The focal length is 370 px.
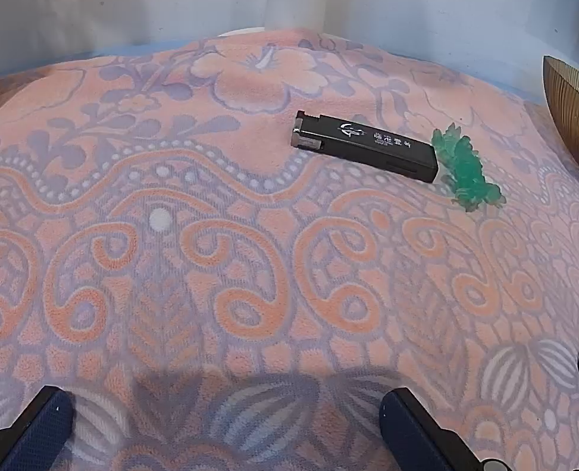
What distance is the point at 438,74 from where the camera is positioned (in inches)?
11.58

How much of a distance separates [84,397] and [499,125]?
0.341 metres

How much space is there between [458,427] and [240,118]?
7.32 inches

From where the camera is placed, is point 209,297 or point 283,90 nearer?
point 209,297

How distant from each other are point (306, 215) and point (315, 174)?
0.097 feet

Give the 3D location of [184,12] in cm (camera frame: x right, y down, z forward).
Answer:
(-9.3, -22.9, 30.9)

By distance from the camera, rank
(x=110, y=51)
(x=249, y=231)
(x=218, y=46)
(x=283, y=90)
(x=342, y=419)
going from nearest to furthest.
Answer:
(x=342, y=419)
(x=249, y=231)
(x=283, y=90)
(x=218, y=46)
(x=110, y=51)

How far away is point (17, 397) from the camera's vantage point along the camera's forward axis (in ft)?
0.279

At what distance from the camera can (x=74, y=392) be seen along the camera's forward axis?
0.092 metres

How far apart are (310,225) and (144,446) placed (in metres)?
0.106

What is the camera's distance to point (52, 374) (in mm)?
93

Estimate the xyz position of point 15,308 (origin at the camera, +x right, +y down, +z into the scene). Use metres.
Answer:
(-0.100, 0.025, 0.105)

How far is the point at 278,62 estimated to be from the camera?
233 mm

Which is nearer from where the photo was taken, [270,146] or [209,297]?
[209,297]

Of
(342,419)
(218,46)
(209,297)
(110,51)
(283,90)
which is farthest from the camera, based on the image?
(110,51)

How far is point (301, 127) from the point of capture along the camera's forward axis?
0.190m

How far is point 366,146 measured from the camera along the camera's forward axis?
0.610ft

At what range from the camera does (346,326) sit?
125 millimetres

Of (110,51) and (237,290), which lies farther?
(110,51)

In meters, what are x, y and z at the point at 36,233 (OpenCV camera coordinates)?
(-0.107, -0.004, 0.130)

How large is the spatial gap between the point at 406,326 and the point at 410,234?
0.048 m

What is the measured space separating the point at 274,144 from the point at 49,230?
12.0cm

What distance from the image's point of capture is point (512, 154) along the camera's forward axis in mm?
244
